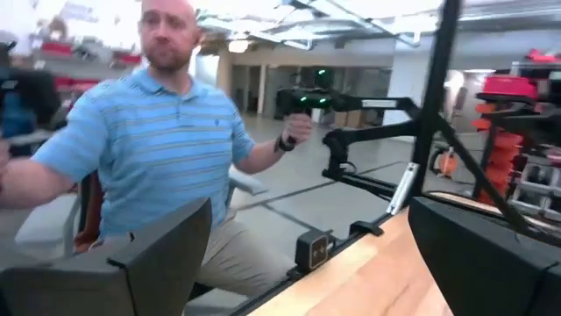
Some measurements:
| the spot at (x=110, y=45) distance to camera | 416 cm |
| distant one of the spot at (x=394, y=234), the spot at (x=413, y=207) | the spot at (x=394, y=234) |
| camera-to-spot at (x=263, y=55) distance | 519 cm |
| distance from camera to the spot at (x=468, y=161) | 64 cm |
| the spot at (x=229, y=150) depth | 80 cm |
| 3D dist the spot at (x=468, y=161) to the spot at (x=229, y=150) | 59 cm |
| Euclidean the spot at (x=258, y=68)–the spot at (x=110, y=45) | 232 cm |
